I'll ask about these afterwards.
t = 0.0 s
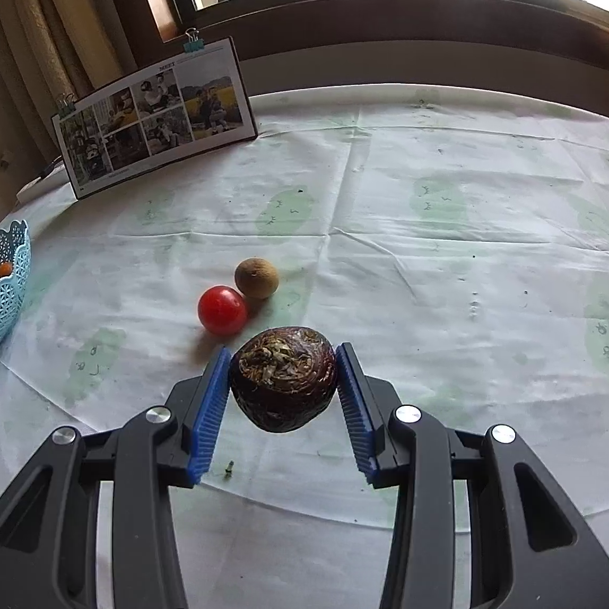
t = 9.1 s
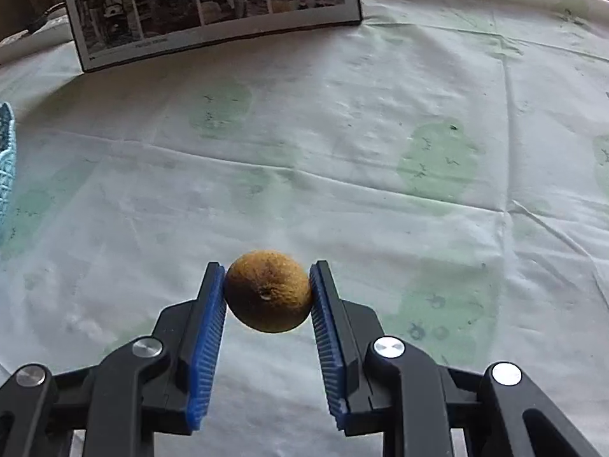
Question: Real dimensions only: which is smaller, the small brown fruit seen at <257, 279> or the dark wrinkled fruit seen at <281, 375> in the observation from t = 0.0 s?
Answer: The small brown fruit

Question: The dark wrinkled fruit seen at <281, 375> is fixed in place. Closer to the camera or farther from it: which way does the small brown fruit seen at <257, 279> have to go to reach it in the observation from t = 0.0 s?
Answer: Closer

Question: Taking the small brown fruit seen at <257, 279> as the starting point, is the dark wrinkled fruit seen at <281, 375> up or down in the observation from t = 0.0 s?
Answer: Down

